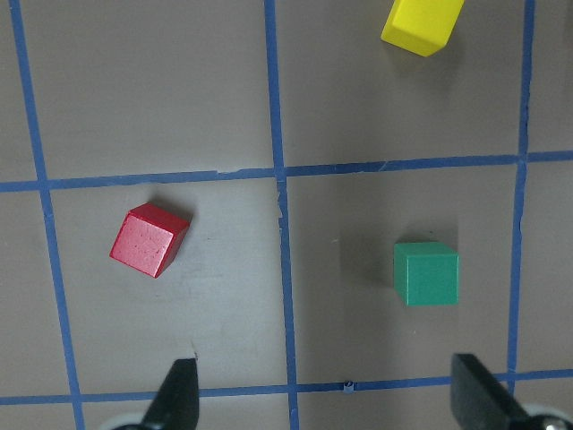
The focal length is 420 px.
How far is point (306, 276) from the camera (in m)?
0.43
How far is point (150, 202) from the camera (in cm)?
42.1
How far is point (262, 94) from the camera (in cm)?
40.2
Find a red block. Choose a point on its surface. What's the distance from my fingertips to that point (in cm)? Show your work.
Where the fingertips would meet: at (321, 365), depth ≈ 16.0 cm
Red block: at (152, 233), depth ≈ 37.5 cm
Forward = object depth - fingertip depth = 37.5 - 16.0 = 21.5 cm
Right of the fingertips ≈ -13.5 cm
Down from the fingertips ≈ -4.2 cm
Straight-line distance = sqrt(forward^2 + right^2 + down^2) = sqrt(21.5^2 + (-13.5)^2 + (-4.2)^2) = 25.7 cm
